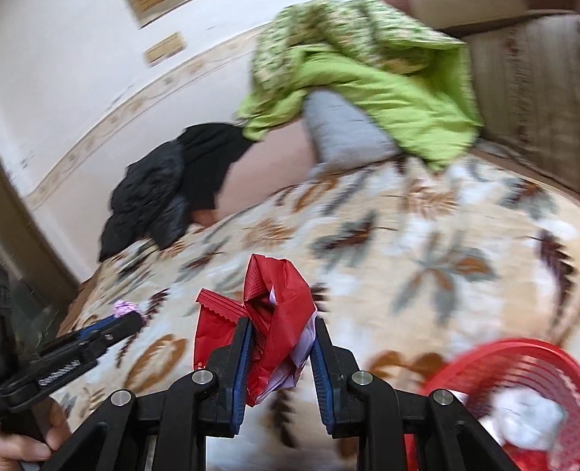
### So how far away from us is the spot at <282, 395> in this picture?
26.3 centimetres

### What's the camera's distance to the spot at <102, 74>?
82.9 centimetres

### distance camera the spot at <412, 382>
22.4 centimetres

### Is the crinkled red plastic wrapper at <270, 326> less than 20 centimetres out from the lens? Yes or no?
yes

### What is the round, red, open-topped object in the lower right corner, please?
It looks like a red plastic basket or bin with some crumpled items inside.

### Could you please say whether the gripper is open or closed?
Partly closed, holding something.

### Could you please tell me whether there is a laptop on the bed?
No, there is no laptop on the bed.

